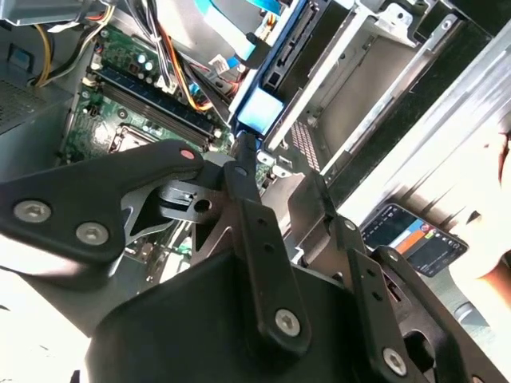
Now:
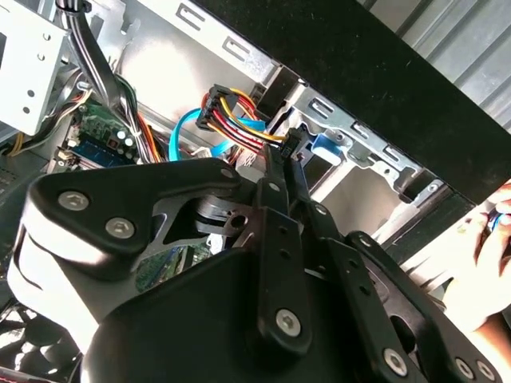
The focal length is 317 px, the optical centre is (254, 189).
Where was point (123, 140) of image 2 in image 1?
[143, 65]
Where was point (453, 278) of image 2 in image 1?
[476, 212]
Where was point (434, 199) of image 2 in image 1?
[449, 37]
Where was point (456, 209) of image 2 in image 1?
[471, 42]
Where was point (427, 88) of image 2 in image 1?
out of view
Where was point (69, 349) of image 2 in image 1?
hidden
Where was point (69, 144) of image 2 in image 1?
[93, 67]
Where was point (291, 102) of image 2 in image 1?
out of view
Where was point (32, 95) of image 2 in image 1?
out of view
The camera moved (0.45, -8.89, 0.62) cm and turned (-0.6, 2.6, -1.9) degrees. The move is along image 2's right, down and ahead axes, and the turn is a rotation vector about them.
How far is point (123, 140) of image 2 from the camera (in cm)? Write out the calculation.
In image 1: (143, 65)
Lens distortion: small
Corrected for the turn = (143, 65) rotated by (0.6, -2.6, 1.9) degrees = (130, 55)
Shift in y = 55 - 140 = -85 px
Pixels from centre = 55 - 189 = -134 px
Depth = (focal length × move down - pixels from centre × move ahead) / shift = (317 × (-8.89) - (-134) × 0.62) / (-85) = (-2818.13 - (-83.08)) / (-85) = -2735.05 / (-85) = 32.2 cm
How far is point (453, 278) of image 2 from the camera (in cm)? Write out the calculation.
In image 1: (476, 212)
Lens distortion: small
Corrected for the turn = (476, 212) rotated by (0.6, -2.6, 1.9) degrees = (454, 215)
Shift in y = 215 - 278 = -63 px
Pixels from centre = 215 - 189 = 26 px
Depth = (focal length × move down - pixels from centre × move ahead) / shift = (317 × (-8.89) - 26 × 0.62) / (-63) = (-2818.13 - 16.12) / (-63) = -2834.25 / (-63) = 45.0 cm
